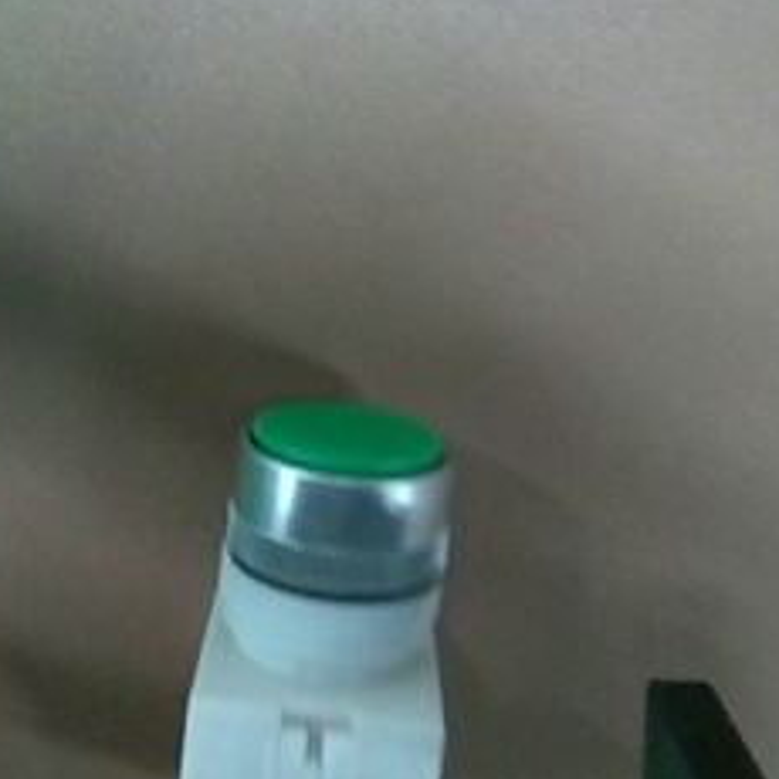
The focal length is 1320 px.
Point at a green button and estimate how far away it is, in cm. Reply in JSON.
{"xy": [347, 438], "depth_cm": 15.8}
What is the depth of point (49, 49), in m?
0.170
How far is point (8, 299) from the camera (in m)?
0.176
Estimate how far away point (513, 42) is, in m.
0.171
